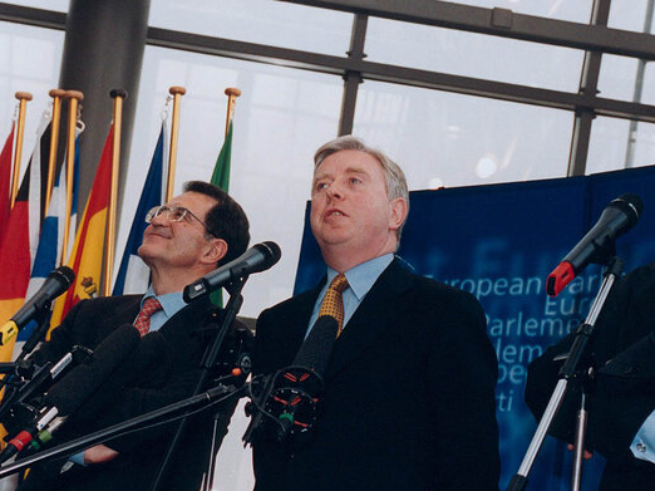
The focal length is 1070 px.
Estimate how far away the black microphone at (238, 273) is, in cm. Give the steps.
Opposite edges: (184, 301), (279, 247)
True size across the line of sight ≈ 24.2 cm
Apparent size = √((279 - 184)² + (301 - 247)²) = 109 px
Depth = focal length · true size / apparent size = 1070 · 24.2 / 109 = 237.6 cm
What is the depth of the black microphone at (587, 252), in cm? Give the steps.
Opposite edges: (637, 197), (552, 298)
True size across the line of sight ≈ 25.8 cm
Apparent size = √((637 - 552)² + (298 - 197)²) = 132 px
Depth = focal length · true size / apparent size = 1070 · 25.8 / 132 = 209.1 cm
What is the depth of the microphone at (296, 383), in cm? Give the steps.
Opposite edges: (324, 315), (290, 445)
True size across the line of sight ≈ 26.5 cm
Apparent size = √((324 - 290)² + (445 - 315)²) = 134 px
Depth = focal length · true size / apparent size = 1070 · 26.5 / 134 = 211.6 cm
